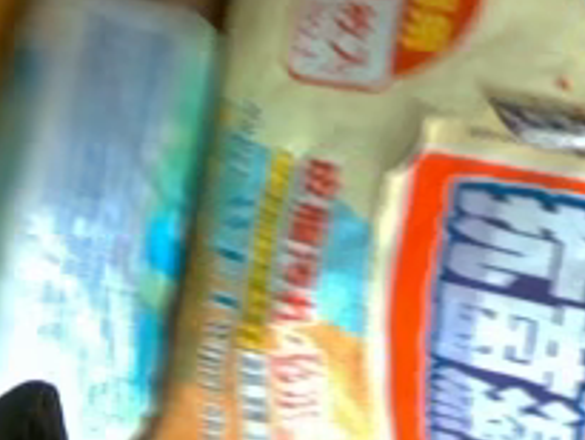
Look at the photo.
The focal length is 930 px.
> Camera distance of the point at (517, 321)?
Somewhere near 14.7 cm.
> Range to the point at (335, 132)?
I'd say 15.6 cm.
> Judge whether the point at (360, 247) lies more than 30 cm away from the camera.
no
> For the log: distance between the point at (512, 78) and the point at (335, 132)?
Roughly 3.1 cm.
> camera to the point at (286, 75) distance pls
Somewhere near 16.0 cm.
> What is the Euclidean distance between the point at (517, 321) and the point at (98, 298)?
roughly 7.0 cm
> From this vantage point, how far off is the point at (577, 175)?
14.2 cm or so.
